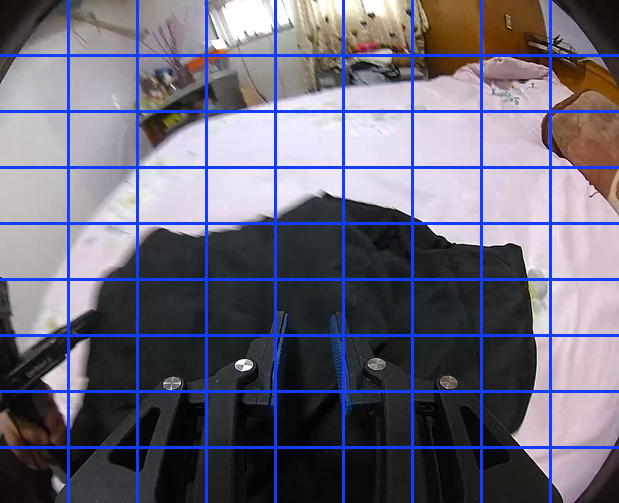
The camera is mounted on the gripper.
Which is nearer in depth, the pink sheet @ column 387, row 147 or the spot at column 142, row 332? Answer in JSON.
{"estimate": "spot at column 142, row 332"}
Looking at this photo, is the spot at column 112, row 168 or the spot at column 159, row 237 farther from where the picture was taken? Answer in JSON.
{"estimate": "spot at column 112, row 168"}
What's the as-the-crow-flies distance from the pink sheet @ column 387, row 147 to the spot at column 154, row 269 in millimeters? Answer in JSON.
{"estimate_mm": 418}
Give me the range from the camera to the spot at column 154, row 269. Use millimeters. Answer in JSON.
{"estimate_mm": 214}
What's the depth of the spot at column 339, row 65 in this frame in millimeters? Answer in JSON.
{"estimate_mm": 1181}
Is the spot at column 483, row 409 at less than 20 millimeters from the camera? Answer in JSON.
{"estimate": false}
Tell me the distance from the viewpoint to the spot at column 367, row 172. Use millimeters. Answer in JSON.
{"estimate_mm": 351}
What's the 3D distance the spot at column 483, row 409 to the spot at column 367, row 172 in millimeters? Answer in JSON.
{"estimate_mm": 359}
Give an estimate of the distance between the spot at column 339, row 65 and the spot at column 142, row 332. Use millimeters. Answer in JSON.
{"estimate_mm": 1728}
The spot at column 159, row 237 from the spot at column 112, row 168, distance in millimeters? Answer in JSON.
{"estimate_mm": 1436}
